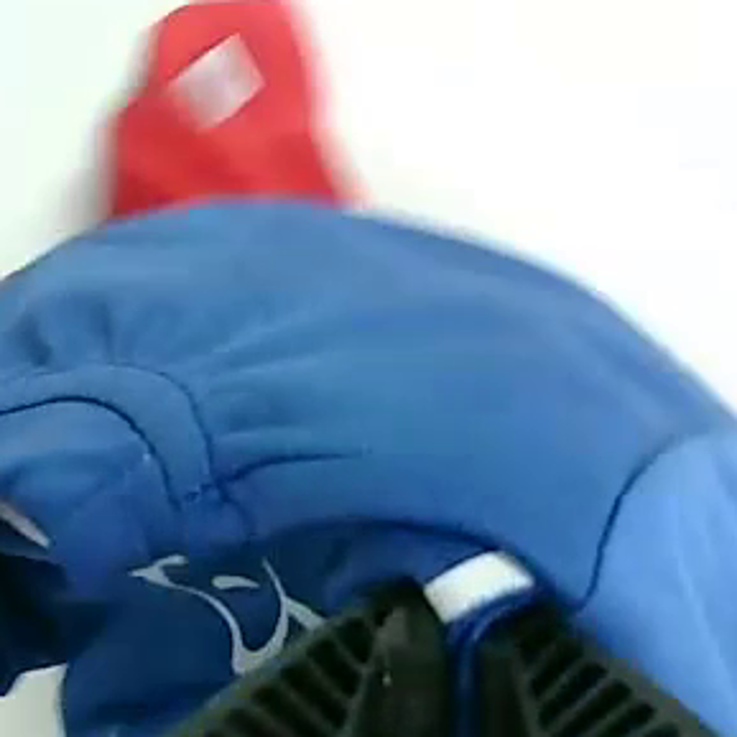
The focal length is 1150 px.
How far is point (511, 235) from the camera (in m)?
0.306
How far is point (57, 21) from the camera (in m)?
0.346
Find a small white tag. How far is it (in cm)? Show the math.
Location: (478, 587)
Edges: (434, 604), (517, 565)
Span in pixels = sqrt((517 - 434)^2 + (604 - 565)^2) = 92 px
Real span ≈ 1.0 cm
Depth = focal length * real span / span in pixels = 1150 * 1.0 / 92 = 12.5 cm
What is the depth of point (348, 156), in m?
0.320
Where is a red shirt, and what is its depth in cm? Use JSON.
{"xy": [220, 95], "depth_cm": 30.0}
